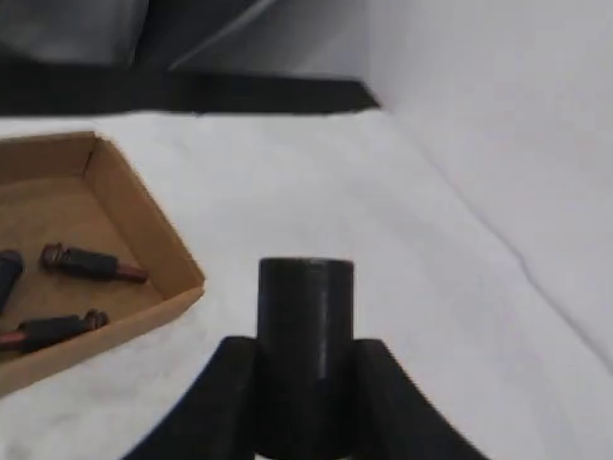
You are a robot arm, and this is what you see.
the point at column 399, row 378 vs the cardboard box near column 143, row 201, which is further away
cardboard box near column 143, row 201

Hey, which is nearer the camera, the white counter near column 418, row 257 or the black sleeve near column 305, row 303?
black sleeve

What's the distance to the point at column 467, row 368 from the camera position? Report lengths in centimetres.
62.1

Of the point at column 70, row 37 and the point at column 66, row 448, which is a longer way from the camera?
point at column 70, row 37

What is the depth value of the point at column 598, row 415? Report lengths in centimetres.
69.4

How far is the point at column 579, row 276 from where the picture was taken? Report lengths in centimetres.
74.7

